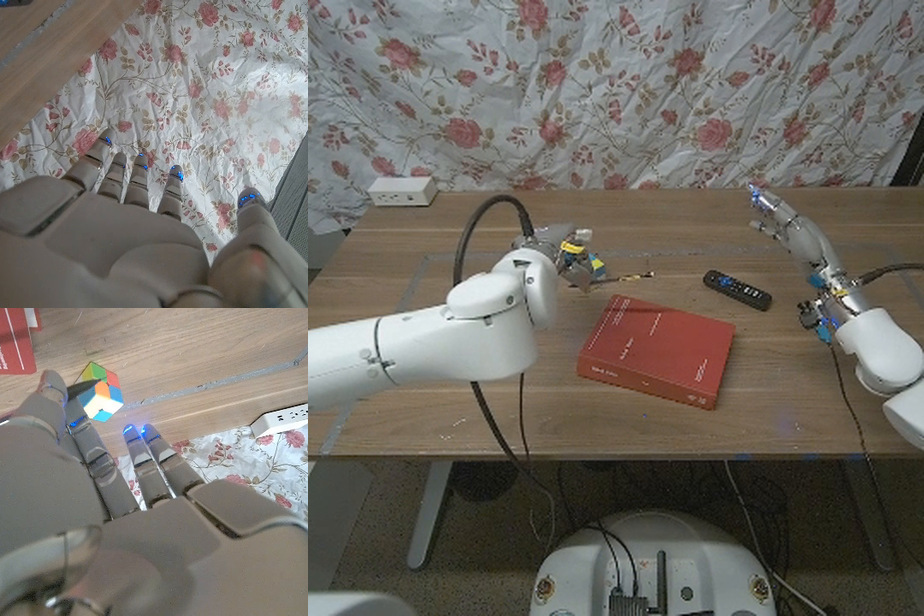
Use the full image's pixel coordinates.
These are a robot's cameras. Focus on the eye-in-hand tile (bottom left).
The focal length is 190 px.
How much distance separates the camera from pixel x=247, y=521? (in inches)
approximately 2.6 inches

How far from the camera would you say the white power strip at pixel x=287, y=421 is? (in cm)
approximately 59.6 centimeters

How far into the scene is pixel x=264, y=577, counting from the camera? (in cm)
approximately 5.0 centimeters

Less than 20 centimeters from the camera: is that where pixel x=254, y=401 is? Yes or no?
no

